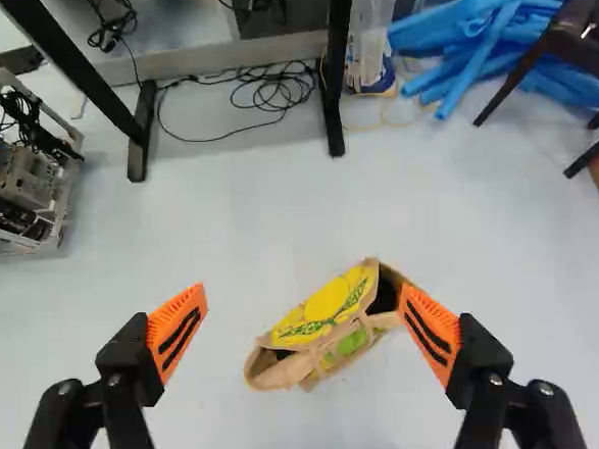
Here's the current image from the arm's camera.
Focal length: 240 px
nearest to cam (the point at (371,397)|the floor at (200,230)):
The point at (371,397).
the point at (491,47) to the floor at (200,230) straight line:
140.3 cm.
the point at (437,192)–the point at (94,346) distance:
141.3 cm.
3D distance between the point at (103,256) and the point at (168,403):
61.0 cm.
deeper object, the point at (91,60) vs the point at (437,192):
The point at (91,60).
